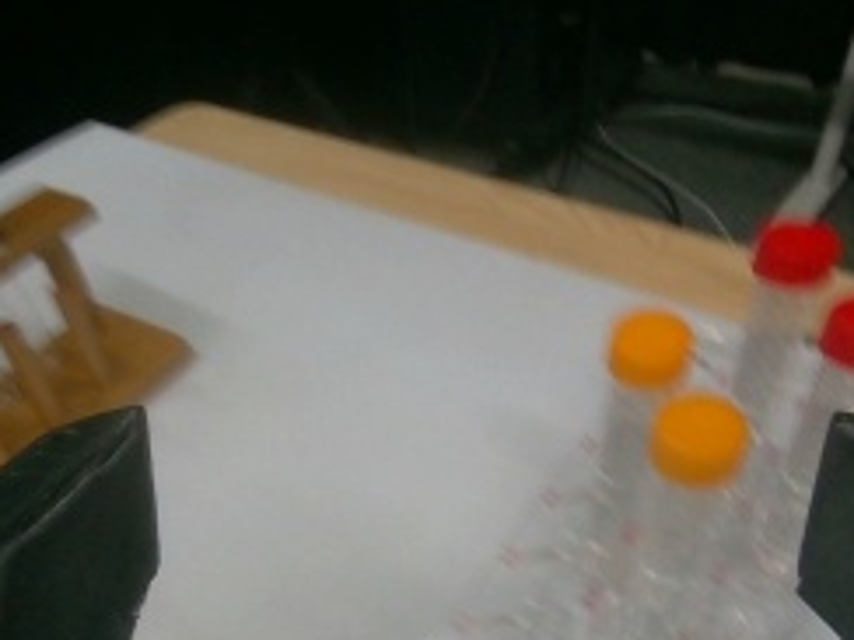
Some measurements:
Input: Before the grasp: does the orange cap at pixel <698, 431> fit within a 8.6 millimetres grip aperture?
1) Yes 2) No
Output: 2
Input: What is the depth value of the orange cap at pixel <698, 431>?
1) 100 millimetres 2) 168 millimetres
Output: 2
